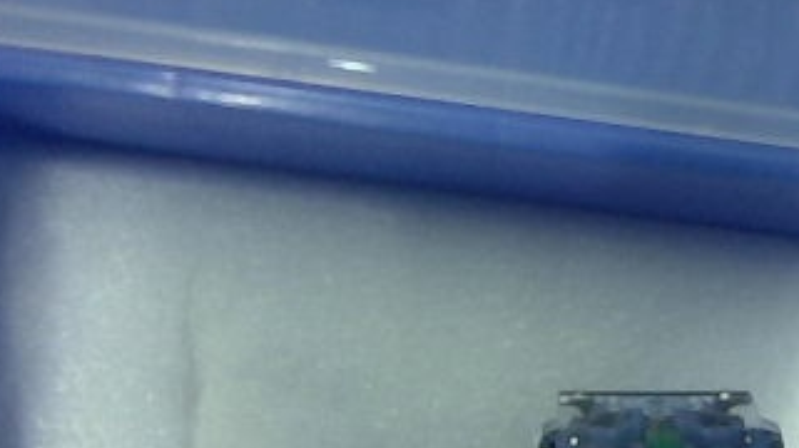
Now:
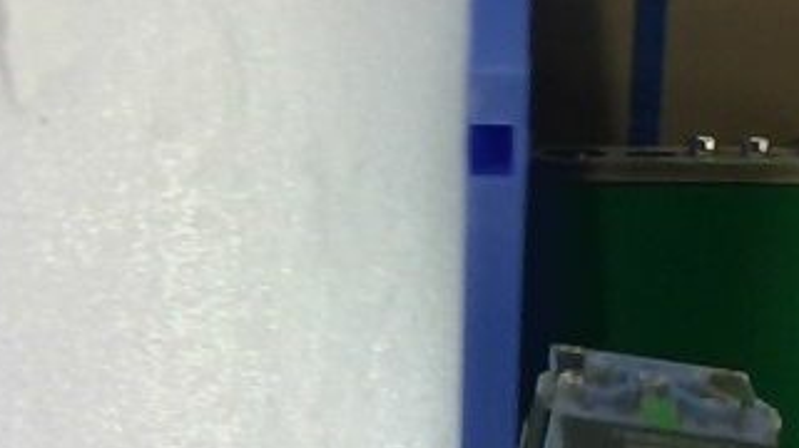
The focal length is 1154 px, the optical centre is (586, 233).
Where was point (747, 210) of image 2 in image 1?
out of view
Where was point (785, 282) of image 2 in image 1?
out of view
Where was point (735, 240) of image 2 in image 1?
out of view
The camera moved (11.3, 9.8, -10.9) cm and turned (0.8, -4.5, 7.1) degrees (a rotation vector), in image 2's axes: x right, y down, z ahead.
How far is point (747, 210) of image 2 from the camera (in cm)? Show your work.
In image 1: out of view, so can't triangulate
Depth ~ 29.6 cm
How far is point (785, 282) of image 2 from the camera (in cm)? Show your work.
In image 1: out of view, so can't triangulate
Depth ~ 30.1 cm
